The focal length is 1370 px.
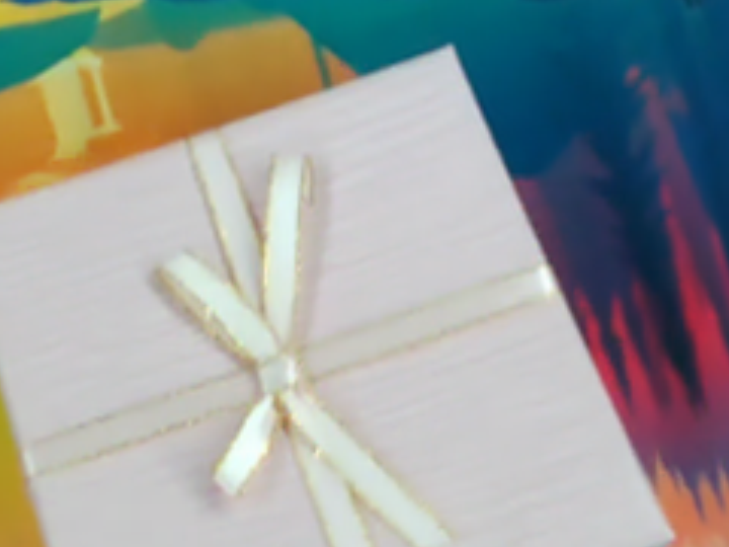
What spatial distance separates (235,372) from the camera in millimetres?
365

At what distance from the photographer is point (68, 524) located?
13.77 inches

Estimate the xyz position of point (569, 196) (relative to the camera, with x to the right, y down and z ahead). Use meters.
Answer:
(0.067, -0.025, 0.459)

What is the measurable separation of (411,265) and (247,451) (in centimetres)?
6.9

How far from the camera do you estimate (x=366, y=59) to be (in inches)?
17.94

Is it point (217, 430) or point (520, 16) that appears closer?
point (217, 430)

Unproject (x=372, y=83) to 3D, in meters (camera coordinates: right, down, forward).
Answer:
(0.002, -0.054, 0.399)

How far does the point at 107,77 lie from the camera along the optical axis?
1.461 feet

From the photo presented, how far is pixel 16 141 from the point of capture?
440mm

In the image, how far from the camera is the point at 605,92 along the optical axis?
1.521 ft

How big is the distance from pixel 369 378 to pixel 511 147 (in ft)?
0.409

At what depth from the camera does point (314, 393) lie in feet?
1.192

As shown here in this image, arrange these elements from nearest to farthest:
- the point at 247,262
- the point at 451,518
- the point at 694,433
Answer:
the point at 451,518, the point at 247,262, the point at 694,433

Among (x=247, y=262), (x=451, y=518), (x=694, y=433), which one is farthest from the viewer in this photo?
(x=694, y=433)

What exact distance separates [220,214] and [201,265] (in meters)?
0.018

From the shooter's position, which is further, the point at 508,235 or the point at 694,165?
the point at 694,165

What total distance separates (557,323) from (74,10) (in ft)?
0.626

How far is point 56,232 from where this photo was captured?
0.379m

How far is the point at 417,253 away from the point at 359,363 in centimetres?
3.5

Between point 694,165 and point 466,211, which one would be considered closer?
point 466,211

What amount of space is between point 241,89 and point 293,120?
62 millimetres

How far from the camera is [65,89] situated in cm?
44.3

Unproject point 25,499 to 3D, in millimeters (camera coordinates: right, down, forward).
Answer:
(-108, 72, 429)
